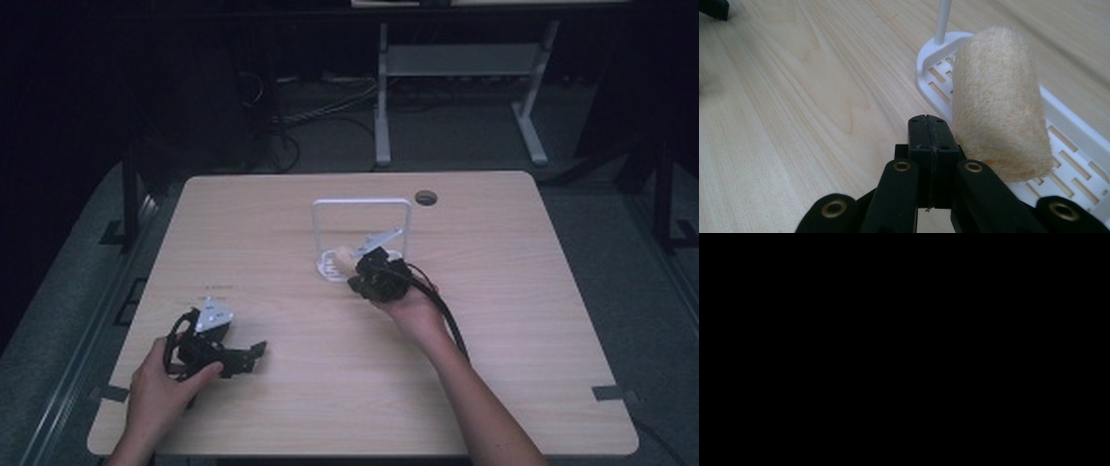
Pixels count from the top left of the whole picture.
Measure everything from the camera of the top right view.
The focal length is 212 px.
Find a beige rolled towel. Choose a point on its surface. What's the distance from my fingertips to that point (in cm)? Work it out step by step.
Where the fingertips would meet: at (920, 128), depth ~ 11.2 cm
Beige rolled towel: at (1001, 102), depth ~ 10.7 cm
Forward = object depth - fingertip depth = 10.7 - 11.2 = -0.5 cm
Right of the fingertips ~ 4.0 cm
Down from the fingertips ~ -1.4 cm
Total distance = sqrt(forward**2 + right**2 + down**2) = sqrt((-0.5)**2 + 4.0**2 + (-1.4)**2) = 4.3 cm
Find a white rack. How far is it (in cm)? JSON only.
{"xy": [1072, 141], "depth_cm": 14.3}
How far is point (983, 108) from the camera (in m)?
0.110
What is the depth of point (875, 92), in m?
0.165
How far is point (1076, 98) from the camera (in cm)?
16.1
